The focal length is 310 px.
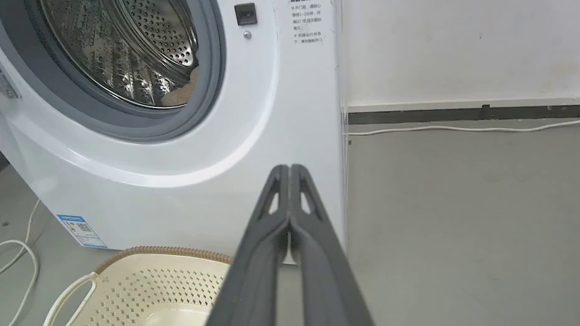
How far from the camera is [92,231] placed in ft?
2.095

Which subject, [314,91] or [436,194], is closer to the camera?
[314,91]

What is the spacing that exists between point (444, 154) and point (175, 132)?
691mm

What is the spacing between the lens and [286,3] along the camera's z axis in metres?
0.295

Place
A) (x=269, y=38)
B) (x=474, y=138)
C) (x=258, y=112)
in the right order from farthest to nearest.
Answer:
(x=474, y=138) → (x=258, y=112) → (x=269, y=38)

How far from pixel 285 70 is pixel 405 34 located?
23.34 inches

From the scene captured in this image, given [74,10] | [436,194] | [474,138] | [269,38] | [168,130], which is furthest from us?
[474,138]

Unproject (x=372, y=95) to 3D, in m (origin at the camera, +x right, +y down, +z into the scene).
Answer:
(0.243, -0.204, 0.908)

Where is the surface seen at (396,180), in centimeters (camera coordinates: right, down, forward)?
(26.8, 4.3, 77.4)

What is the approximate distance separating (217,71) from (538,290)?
631 mm

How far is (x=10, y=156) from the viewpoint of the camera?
0.523m

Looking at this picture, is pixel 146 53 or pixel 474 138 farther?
pixel 474 138

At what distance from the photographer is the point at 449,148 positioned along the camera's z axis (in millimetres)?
831

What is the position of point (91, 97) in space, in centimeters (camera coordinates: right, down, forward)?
(-33.6, -11.1, 49.4)

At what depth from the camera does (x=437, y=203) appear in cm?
69.6

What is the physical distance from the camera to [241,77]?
374mm

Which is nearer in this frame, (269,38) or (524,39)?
(269,38)

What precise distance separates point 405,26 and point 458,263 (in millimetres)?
578

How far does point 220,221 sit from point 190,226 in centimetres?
6.9

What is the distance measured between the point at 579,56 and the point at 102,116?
3.582 ft

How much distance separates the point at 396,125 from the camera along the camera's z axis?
945 millimetres

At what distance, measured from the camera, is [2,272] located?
0.700m

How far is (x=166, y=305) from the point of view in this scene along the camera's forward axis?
1.874 ft
